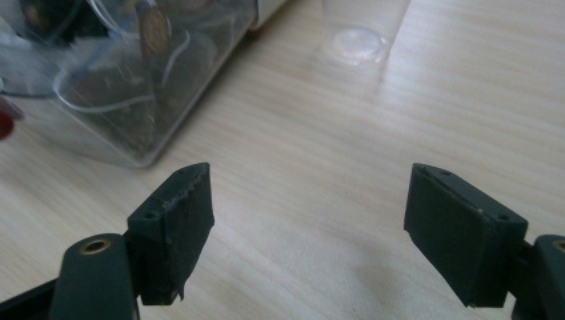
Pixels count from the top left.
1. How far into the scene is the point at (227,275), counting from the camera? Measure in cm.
12.0 cm.
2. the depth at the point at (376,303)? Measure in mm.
113 mm.
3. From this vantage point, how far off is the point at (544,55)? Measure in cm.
19.5 cm.
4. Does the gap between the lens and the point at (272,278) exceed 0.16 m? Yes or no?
No.
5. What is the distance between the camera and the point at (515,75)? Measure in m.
0.185 m.
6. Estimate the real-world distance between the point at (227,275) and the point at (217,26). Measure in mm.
124 mm.
